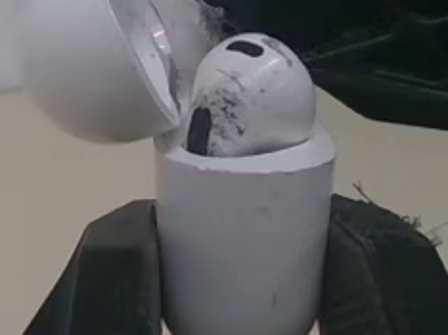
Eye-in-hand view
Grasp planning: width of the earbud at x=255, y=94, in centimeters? 1.3cm
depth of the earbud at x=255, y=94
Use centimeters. 7.8cm
